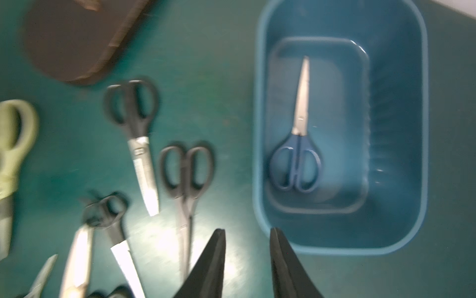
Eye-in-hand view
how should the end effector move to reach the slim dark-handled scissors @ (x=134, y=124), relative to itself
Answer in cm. 14.6 to the left, 1.3 up, 15.1 forward
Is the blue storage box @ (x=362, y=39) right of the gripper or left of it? right
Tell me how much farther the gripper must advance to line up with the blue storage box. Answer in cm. 17.9
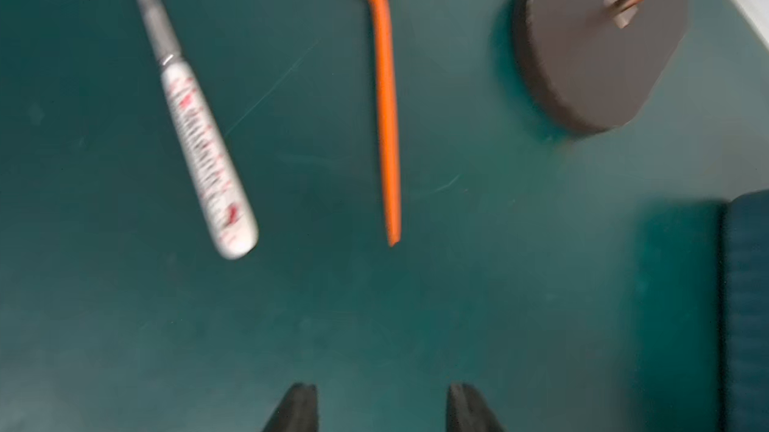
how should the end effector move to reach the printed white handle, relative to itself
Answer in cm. 7.3 to the left, 1.5 up, 9.4 forward
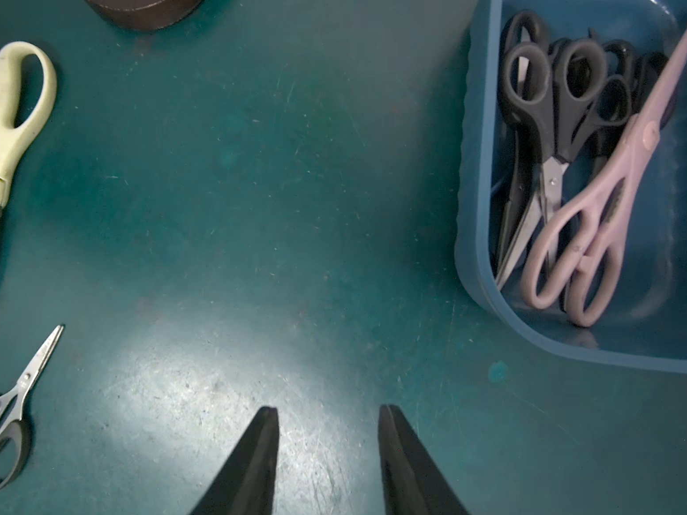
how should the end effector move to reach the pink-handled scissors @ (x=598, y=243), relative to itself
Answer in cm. 17.4 to the right, 1.4 up, 11.1 forward
